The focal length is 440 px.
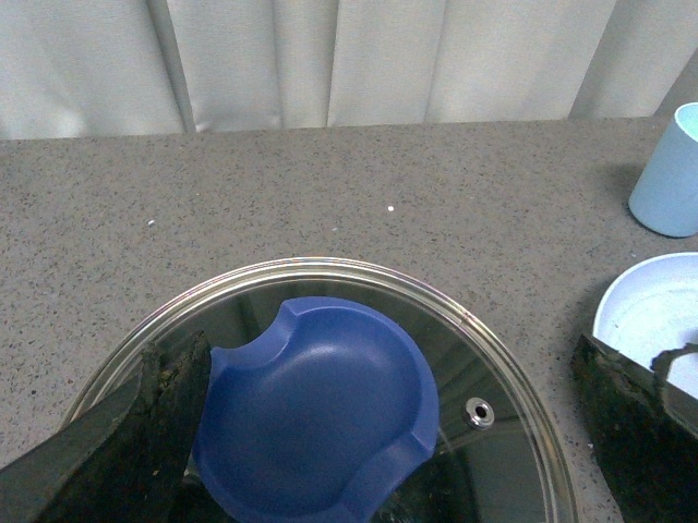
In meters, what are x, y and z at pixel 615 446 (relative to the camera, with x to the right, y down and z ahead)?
(0.052, 0.035, 0.084)

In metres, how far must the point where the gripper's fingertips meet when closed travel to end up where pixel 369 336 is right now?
0.012

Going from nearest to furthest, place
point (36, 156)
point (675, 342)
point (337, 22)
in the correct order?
1. point (675, 342)
2. point (337, 22)
3. point (36, 156)

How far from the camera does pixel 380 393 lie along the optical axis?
10.7 centimetres

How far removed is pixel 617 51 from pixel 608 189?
0.508ft

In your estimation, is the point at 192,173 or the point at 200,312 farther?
the point at 192,173

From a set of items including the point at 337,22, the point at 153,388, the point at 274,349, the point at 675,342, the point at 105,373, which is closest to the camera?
the point at 153,388

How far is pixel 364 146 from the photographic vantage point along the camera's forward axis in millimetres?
409

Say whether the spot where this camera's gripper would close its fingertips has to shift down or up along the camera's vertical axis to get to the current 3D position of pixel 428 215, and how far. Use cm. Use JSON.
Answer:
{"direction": "up", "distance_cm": 6.2}

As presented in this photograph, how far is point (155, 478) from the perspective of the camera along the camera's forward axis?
78 mm

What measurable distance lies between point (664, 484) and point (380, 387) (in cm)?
5.8

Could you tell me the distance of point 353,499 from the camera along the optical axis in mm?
91

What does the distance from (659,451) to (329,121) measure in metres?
0.396

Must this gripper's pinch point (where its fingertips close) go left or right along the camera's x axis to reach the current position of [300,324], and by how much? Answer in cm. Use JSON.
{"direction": "left", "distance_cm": 2.3}

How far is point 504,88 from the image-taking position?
424mm

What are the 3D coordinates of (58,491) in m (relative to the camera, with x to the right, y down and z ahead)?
(-0.039, 0.030, 0.058)

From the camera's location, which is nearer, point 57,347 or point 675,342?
point 57,347

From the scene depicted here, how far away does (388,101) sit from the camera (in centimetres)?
41.4

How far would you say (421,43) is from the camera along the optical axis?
370mm

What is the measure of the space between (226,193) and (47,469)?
312 millimetres

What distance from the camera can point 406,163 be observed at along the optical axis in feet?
1.296

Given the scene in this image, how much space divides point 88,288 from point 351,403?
25.1cm

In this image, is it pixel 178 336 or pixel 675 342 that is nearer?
pixel 178 336

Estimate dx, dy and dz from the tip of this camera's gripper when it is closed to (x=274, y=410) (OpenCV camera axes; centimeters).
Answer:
(-2.8, 1.6, 0.2)

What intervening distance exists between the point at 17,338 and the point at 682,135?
0.468 m

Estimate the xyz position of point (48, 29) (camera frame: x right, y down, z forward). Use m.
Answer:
(-0.225, -0.179, 0.324)

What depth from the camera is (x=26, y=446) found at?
22.1cm
